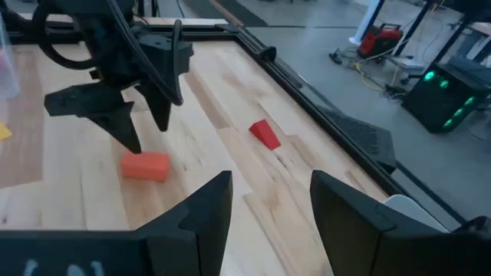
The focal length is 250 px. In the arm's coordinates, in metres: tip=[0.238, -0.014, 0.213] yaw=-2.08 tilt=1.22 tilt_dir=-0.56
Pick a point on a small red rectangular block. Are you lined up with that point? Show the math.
Small red rectangular block: at (143, 165)
Where the gripper would land if lowered straight down: below the image
Offset right in the image: about -0.131 m
Offset up in the image: about 0.165 m
Image right, in the arm's axes = (cos(yaw), sin(yaw)) = (cos(-2.08), sin(-2.08)) = (-0.487, -0.873)
Image up, in the arm's axes = (-sin(yaw), cos(yaw)) = (0.873, -0.487)
Move = offset right * image right + offset up * image up = -0.131 * (-0.487, -0.873) + 0.165 * (0.873, -0.487) = (0.208, 0.034) m
Goal = tip + move = (0.238, -0.014) + (0.208, 0.034) = (0.446, 0.020) m
Length of the move = sqrt(0.208^2 + 0.034^2) = 0.211 m
Lined up (within 0.02 m)? 0.211 >= 0.02, so no
